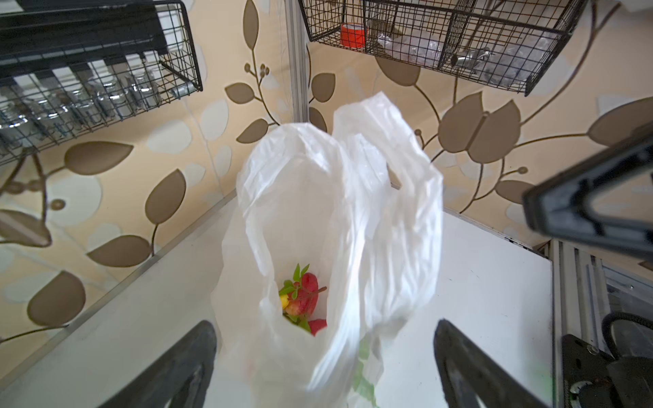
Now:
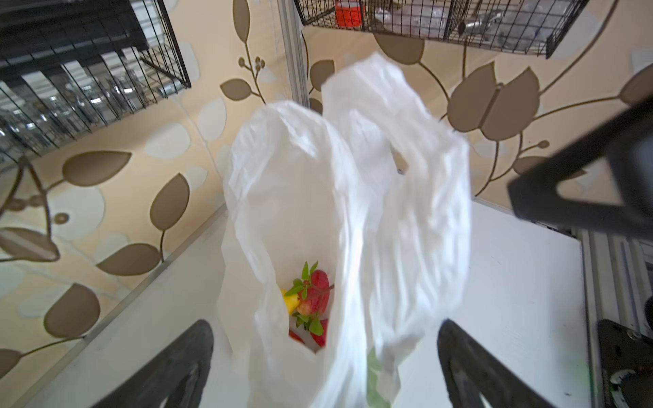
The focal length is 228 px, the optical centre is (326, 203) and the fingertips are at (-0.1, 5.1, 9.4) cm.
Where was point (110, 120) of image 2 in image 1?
[125, 116]
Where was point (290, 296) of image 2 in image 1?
[281, 295]
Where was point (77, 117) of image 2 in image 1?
[96, 111]
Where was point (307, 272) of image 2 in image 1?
[298, 274]
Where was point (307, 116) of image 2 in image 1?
[323, 137]
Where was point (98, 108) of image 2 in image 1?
[116, 104]
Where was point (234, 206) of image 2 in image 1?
[247, 205]
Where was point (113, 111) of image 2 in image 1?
[129, 107]
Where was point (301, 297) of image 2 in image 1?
[291, 298]
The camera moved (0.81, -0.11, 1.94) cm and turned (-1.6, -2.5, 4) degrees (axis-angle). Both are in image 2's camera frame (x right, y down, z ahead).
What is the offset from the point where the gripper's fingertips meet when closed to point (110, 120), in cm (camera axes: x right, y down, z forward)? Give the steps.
Same point in image 1: (125, 116)
Lens distortion: small
Without the rotation = (125, 116) rotated by (1.6, 2.5, -4) degrees = (135, 126)
Disparity in x = 135 - 110 = 25 px
Pixels from centre = 135 - 326 = -191 px
Depth = (focal length × move right - pixels from centre × move ahead) / disparity = (228 × 0.81 - (-191) × 1.94) / 25 = (184.68 - (-370.54)) / 25 = 555.22 / 25 = 22.2 cm
Right of the camera ≈ -21.1 cm
Down from the camera ≈ -7.6 cm
From the fingertips = (right, down, depth) - fingertips = (-21.1, -7.6, 22.2) - (-0.1, 5.1, 9.4) = (-21.0, -12.7, 12.8) cm
Between the fingers? no
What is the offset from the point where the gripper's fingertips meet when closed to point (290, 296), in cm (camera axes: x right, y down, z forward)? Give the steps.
Same point in image 1: (281, 295)
Lens distortion: small
Without the rotation = (281, 295) rotated by (1.6, 2.5, -4) degrees = (298, 290)
Disparity in x = 298 - 290 = 8 px, too small to triangulate
Depth by eye ≈ 34.2 cm
Right of the camera ≈ -5.3 cm
Down from the camera ≈ 13.0 cm
From the fingertips = (right, down, depth) - fingertips = (-5.3, 13.0, 34.2) - (-0.1, 5.1, 9.4) = (-5.2, 7.9, 24.8) cm
Between the fingers? no
